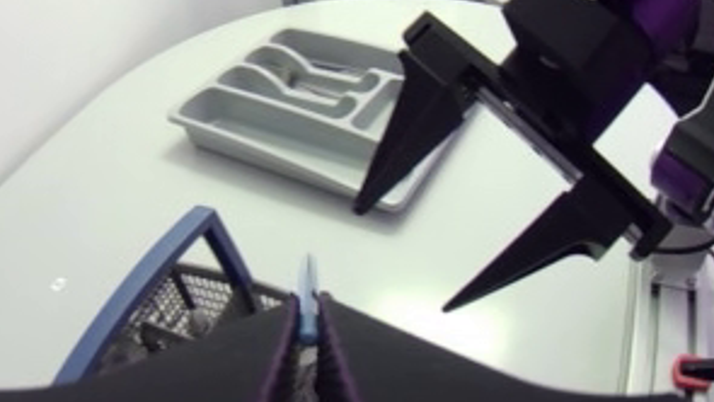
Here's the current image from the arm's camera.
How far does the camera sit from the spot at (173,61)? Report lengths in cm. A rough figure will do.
96cm.
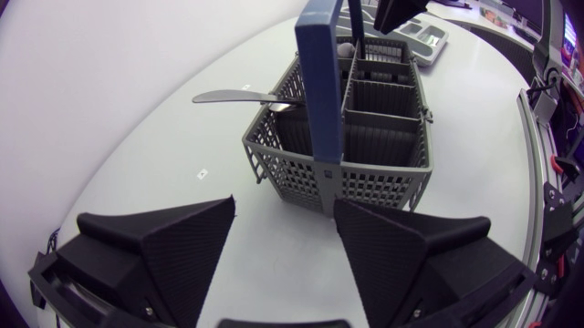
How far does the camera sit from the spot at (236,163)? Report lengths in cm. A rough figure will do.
32cm.
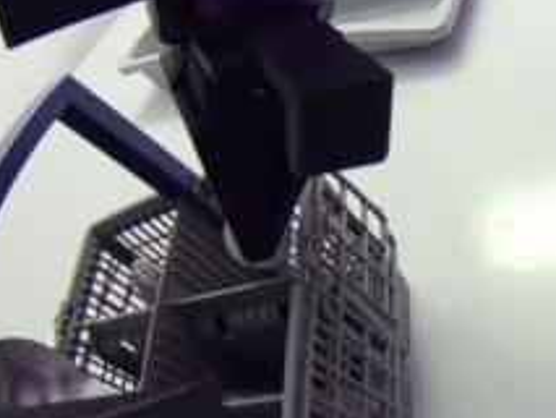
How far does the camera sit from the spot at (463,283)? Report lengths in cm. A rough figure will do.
31cm.
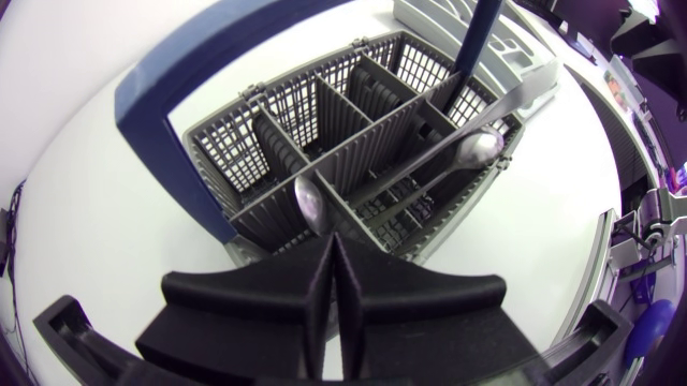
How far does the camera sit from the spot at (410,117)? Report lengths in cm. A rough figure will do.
17cm.
